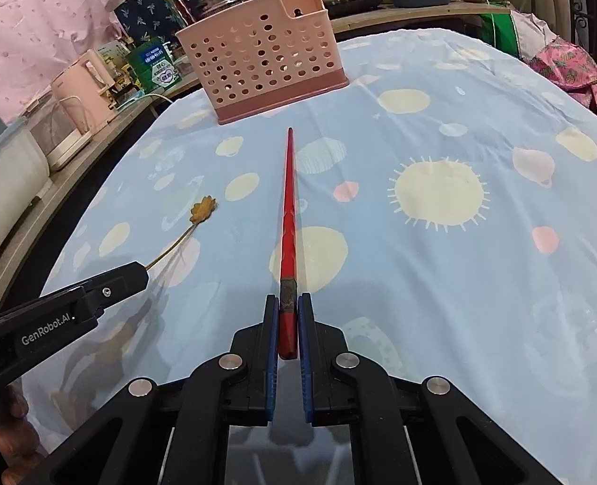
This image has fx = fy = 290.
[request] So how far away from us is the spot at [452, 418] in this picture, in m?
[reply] 0.053 m
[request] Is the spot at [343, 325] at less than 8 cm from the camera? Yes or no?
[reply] no
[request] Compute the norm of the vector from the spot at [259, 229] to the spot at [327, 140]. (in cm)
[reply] 10.7 cm
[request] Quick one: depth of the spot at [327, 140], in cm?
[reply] 24.8 cm
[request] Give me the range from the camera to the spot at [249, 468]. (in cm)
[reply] 10.0 cm
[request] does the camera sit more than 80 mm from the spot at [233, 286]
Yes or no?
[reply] yes
